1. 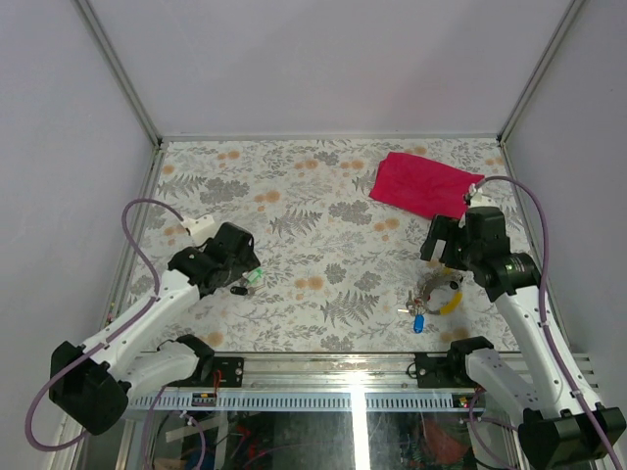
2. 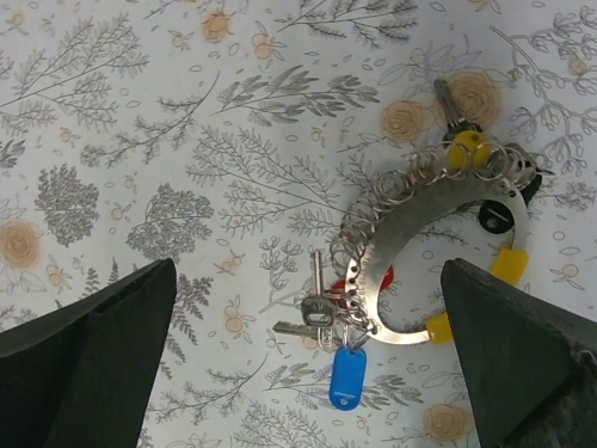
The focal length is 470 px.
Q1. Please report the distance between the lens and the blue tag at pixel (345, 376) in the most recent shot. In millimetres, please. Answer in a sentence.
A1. Judging by eye, the blue tag at pixel (345, 376) in the most recent shot is 322 millimeters from the camera.

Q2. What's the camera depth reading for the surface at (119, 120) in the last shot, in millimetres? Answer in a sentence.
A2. The surface at (119, 120) in the last shot lies at roughly 346 millimeters from the camera.

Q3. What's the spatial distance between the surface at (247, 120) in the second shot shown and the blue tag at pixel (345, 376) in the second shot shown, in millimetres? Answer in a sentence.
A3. Measured point to point, the surface at (247, 120) in the second shot shown and the blue tag at pixel (345, 376) in the second shot shown are 188 millimeters apart.

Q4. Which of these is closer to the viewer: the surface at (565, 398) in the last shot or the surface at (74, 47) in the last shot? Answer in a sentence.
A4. In the comparison between the surface at (565, 398) in the last shot and the surface at (74, 47) in the last shot, the closer to the camera is the surface at (565, 398) in the last shot.

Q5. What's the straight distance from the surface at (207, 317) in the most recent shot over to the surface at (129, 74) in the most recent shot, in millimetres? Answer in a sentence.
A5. The surface at (129, 74) in the most recent shot lies at a distance from the surface at (207, 317) in the most recent shot of about 186 millimeters.

